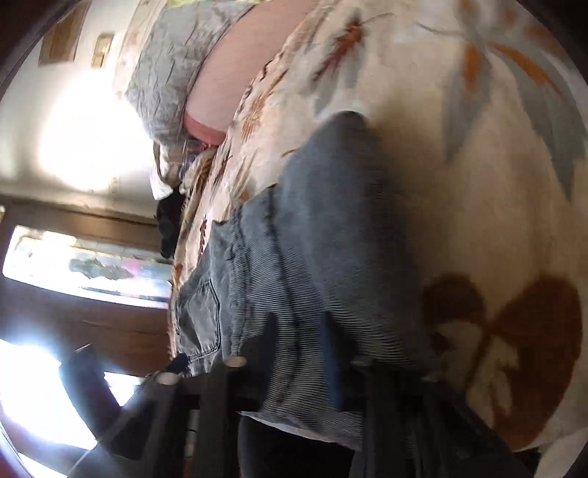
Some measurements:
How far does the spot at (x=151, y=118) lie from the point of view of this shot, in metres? 0.54 m
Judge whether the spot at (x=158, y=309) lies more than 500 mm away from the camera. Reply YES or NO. YES
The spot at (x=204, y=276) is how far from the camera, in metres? 0.31 m
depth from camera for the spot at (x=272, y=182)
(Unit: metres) 0.23 m
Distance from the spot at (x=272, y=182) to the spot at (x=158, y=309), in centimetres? 129 cm
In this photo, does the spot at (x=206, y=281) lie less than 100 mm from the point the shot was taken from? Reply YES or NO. NO
